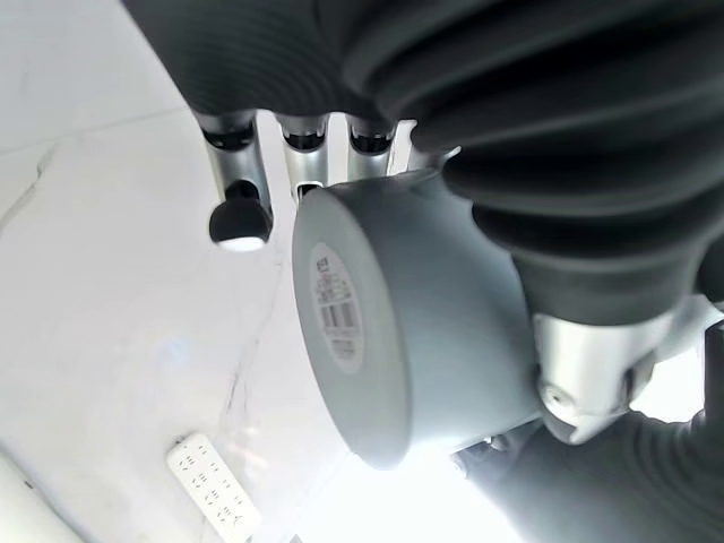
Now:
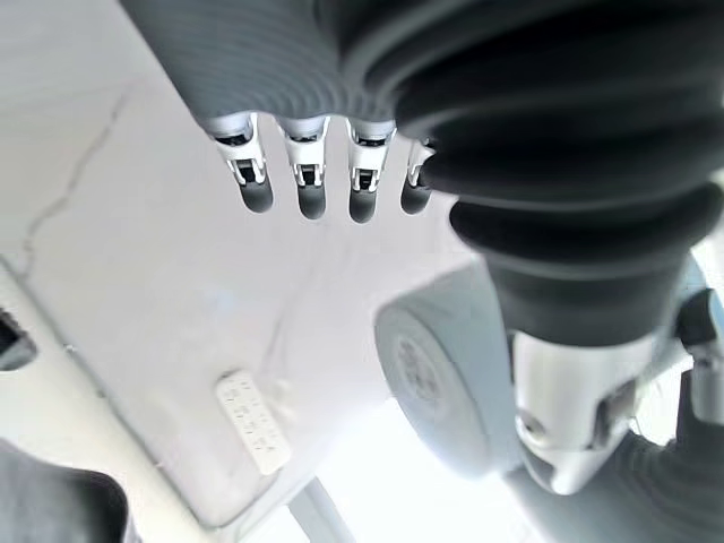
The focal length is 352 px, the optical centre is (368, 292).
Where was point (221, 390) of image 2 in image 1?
[174, 459]
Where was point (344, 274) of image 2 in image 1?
hidden
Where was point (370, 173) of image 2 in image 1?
moved
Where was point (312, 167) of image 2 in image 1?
moved
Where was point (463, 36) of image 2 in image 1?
on the gripper
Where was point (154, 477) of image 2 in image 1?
out of view
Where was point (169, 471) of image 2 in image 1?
out of view
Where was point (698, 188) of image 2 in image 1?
on the gripper
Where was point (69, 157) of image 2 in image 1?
out of view
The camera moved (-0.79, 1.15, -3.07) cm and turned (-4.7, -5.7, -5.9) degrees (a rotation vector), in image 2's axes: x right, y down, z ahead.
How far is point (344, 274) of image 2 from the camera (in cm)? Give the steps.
In image 1: hidden, so can't triangulate
Depth ≈ 79.6 cm
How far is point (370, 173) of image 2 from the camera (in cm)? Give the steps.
In image 1: it moved, so can't triangulate
Depth ≈ 17.2 cm
